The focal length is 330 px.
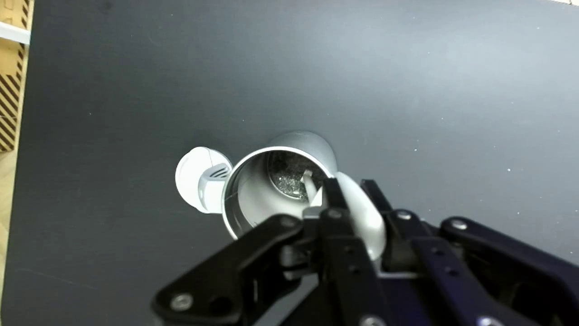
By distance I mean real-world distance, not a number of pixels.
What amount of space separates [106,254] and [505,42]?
0.653 metres

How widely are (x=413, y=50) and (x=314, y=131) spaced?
165 millimetres

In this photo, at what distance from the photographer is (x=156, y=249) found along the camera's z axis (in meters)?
0.521

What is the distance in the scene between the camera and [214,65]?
47.0cm

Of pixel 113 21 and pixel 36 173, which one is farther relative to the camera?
pixel 36 173

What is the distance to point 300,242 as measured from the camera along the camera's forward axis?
119 millimetres

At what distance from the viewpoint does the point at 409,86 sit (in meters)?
0.440

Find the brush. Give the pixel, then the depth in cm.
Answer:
(363, 217), 13.2 cm

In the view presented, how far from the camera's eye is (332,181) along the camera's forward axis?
16.5 centimetres

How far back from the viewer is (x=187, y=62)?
0.474 m

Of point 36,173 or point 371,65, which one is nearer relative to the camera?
point 371,65

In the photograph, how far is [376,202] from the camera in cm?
14.2

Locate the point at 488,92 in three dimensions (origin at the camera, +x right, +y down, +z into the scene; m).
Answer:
(0.255, -0.092, 0.429)

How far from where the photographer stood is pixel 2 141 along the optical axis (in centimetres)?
136.5

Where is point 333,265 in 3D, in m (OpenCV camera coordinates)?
(0.012, 0.028, 0.091)

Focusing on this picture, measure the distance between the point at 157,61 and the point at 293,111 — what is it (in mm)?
210

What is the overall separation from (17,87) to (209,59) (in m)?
1.355

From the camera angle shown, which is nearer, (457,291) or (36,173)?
(457,291)
